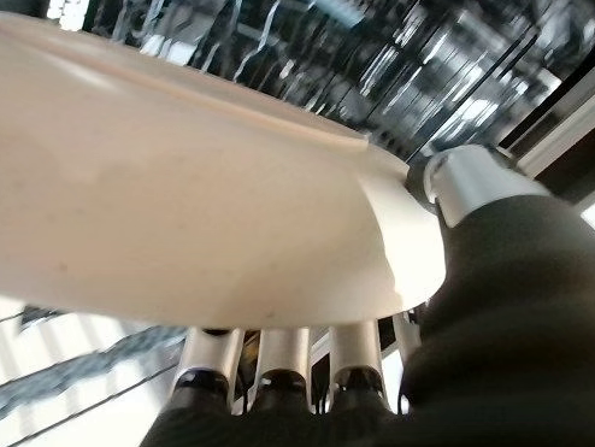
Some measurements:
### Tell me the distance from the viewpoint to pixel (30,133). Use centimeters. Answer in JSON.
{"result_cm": 7.8}

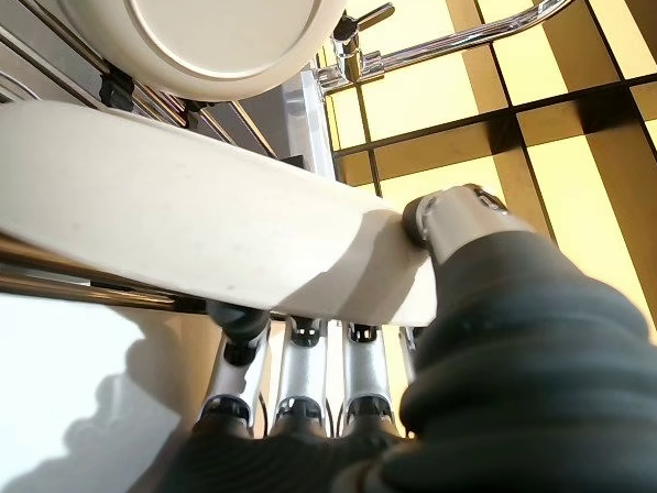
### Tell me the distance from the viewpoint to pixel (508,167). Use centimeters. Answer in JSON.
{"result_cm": 55.5}

